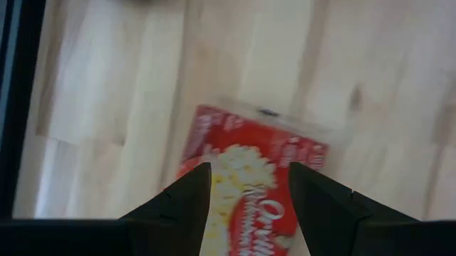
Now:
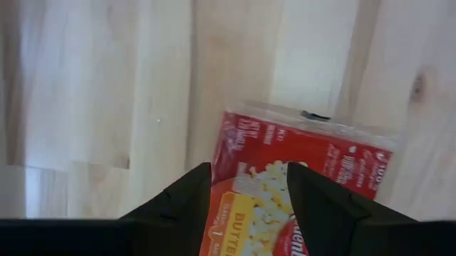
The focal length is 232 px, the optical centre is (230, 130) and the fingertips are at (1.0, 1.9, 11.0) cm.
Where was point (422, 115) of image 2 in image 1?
[359, 119]
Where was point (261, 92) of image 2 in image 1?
[230, 92]
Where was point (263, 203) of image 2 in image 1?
[223, 179]
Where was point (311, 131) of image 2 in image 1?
[265, 124]
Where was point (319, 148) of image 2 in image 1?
[269, 137]
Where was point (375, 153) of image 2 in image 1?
[314, 145]
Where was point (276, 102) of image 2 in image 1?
[243, 99]
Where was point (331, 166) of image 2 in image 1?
[277, 151]
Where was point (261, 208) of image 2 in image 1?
[221, 184]
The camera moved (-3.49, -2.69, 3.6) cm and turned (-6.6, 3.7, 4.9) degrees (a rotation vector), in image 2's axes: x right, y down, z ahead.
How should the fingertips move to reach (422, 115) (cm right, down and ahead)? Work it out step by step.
In image 1: (359, 119)
Lens distortion: small
With the camera's turn undone = (359, 119) rotated by (6.6, -3.7, -4.9) degrees = (339, 83)
Disparity in x = 339 - 422 = -83 px
Pixels from centre = 339 - 230 = 109 px
Depth = (focal length * move right - pixels from centre * move ahead) / disparity = (232 * (-3.49) - 109 * 3.6) / (-83) = (-809.68 - 392.4) / (-83) = -1202.08 / (-83) = 14.5 cm
Right of the camera ≈ 12.2 cm
Down from the camera ≈ -0.9 cm
Offset = (right, down, depth) - fingertips = (12.2, -0.9, 14.5) - (1.0, 1.9, 11.0) = (11.2, -2.8, 3.5) cm
Would the fingertips close on that exact spot? no
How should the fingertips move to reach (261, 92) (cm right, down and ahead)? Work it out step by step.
In image 1: (230, 92)
Lens distortion: small
With the camera's turn undone = (230, 92) rotated by (6.6, -3.7, -4.9) degrees = (210, 65)
Disparity in x = 210 - 261 = -51 px
Pixels from centre = 210 - 230 = -20 px
Depth = (focal length * move right - pixels from centre * move ahead) / disparity = (232 * (-3.49) - (-20) * 3.6) / (-51) = (-809.68 - (-72)) / (-51) = -737.68 / (-51) = 14.5 cm
Right of the camera = (x - centre x) * depth / focal length = (261 - 230) * 14.5 / 232 = 1.9 cm
Down from the camera = (y - centre y) * depth / focal length = (92 - 130) * 14.5 / 232 = -2.4 cm
Offset = (right, down, depth) - fingertips = (1.9, -2.4, 14.5) - (1.0, 1.9, 11.0) = (0.9, -4.3, 3.5) cm
Would the fingertips close on that exact spot? no
